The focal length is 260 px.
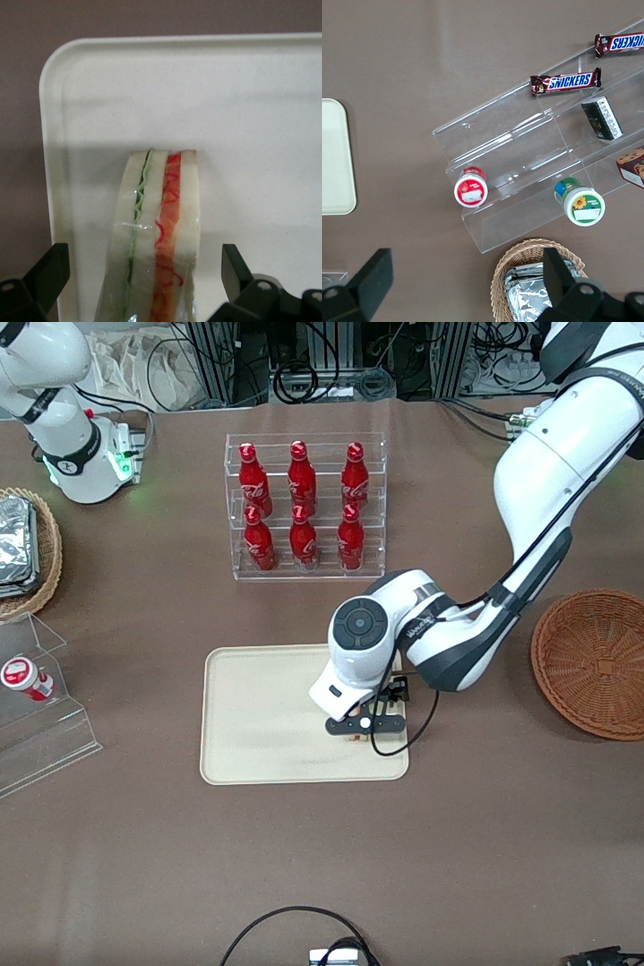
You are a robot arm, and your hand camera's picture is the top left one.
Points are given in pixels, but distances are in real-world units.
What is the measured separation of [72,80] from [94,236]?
118mm

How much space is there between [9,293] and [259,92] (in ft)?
0.586

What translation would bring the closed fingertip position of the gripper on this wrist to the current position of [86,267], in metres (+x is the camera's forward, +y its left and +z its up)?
(0.043, 0.051, -0.030)

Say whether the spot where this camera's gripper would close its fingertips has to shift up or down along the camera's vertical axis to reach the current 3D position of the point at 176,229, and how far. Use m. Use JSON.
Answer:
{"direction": "up", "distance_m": 0.021}

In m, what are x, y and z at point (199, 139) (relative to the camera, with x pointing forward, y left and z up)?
(0.186, -0.028, 0.015)

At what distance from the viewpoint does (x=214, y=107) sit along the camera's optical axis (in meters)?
0.182

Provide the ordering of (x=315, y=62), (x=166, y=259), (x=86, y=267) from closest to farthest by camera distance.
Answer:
(x=166, y=259), (x=315, y=62), (x=86, y=267)

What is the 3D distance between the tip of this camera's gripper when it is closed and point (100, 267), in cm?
6.5

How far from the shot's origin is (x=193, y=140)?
186 mm

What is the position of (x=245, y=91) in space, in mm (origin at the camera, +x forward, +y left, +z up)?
(179, -59, 48)

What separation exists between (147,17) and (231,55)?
0.208ft

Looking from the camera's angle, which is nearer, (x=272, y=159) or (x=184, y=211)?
(x=184, y=211)

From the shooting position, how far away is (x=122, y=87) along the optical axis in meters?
0.185

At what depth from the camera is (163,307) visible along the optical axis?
0.397 feet

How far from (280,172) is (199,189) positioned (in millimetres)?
60

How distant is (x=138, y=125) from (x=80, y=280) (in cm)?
13.1

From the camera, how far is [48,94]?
18.4 cm

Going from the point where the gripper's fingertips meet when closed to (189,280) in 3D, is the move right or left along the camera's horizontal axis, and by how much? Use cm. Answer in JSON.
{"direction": "right", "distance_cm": 2.2}

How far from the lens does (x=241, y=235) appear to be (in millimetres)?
194

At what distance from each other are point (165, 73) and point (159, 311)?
145 millimetres

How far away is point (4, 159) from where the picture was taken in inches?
7.92

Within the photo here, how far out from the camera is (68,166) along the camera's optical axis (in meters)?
0.195

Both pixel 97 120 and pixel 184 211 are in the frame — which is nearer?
pixel 184 211

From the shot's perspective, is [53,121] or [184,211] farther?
[53,121]

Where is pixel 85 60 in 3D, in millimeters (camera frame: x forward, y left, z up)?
(184, 53, 70)

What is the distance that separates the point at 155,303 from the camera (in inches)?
4.78

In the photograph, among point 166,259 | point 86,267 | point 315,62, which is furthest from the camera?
point 86,267
